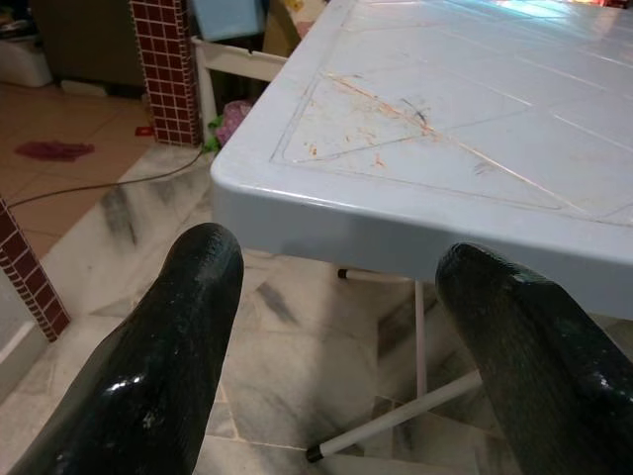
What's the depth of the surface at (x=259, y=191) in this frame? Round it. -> 0.21 m.
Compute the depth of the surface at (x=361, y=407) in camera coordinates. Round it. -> 0.86 m.
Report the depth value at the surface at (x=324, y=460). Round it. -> 0.79 m.
